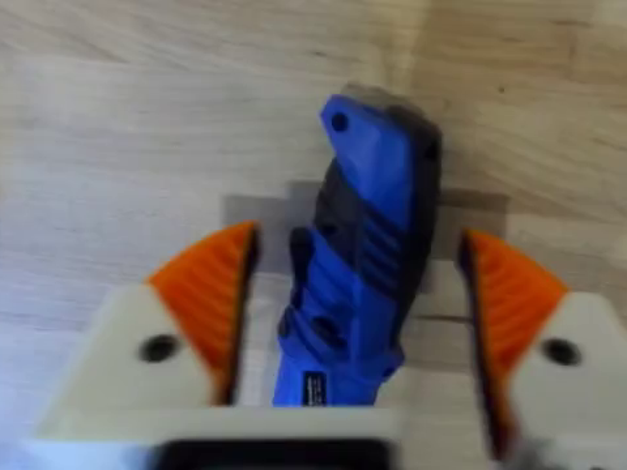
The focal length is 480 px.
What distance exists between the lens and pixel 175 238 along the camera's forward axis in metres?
0.23

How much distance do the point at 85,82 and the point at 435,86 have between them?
14.5cm

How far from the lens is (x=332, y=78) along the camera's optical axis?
0.19 meters

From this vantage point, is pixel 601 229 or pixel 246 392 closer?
pixel 601 229

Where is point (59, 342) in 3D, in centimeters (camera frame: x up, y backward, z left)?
(-5.7, -26.6, 13.4)

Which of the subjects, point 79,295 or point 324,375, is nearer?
point 324,375

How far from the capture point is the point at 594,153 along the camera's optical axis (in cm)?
19.0

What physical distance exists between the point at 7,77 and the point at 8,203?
5.8cm

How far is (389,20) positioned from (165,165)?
0.374 feet

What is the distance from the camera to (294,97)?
0.20 m

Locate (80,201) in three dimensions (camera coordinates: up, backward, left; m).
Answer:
(0.016, -0.230, 0.107)

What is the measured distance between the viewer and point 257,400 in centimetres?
26.5

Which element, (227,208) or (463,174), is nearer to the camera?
(463,174)

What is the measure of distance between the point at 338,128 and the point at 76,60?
0.11 meters

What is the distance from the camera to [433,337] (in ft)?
0.78

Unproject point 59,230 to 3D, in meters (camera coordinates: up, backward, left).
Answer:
(0.002, -0.237, 0.120)

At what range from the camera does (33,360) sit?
27.3cm

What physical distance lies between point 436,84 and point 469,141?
0.091 ft

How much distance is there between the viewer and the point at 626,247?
204mm

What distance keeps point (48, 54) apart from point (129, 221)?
0.08 meters

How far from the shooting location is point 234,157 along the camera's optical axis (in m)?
0.21

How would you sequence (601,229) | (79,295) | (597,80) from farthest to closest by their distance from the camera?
1. (79,295)
2. (601,229)
3. (597,80)

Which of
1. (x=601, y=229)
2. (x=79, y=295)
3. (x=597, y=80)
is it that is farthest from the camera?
(x=79, y=295)
